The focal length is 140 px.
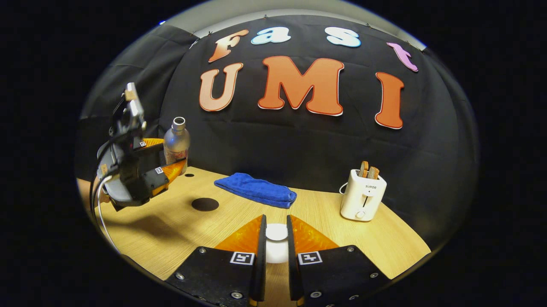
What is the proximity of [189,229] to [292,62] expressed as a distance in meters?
0.79

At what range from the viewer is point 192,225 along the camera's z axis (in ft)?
0.91

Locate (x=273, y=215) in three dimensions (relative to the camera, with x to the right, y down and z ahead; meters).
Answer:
(-0.004, 0.216, 0.407)

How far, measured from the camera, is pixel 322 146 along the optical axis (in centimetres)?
55.5

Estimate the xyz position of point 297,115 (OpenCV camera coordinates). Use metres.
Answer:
(0.097, -0.199, 0.549)

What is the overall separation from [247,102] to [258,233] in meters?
0.63

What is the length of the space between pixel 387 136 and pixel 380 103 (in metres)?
0.16

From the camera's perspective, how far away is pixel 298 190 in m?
0.64

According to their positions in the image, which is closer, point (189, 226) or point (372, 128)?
point (189, 226)

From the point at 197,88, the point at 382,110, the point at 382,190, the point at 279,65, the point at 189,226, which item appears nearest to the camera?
the point at 189,226

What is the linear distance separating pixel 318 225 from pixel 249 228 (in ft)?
1.06

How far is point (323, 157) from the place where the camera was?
1.868ft

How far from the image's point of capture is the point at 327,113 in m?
0.50

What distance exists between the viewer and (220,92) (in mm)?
621

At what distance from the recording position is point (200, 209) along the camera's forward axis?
0.37 metres

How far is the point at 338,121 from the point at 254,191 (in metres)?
0.47

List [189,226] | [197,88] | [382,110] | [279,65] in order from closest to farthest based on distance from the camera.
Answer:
[189,226]
[382,110]
[279,65]
[197,88]

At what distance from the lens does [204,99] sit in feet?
2.16

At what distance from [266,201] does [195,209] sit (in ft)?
0.85

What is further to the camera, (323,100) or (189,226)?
(323,100)

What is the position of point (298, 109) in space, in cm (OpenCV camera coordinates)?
(10.2, -22.5, 54.0)

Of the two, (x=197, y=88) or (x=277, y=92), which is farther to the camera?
(x=197, y=88)

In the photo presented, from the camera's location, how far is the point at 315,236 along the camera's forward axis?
0.10 meters
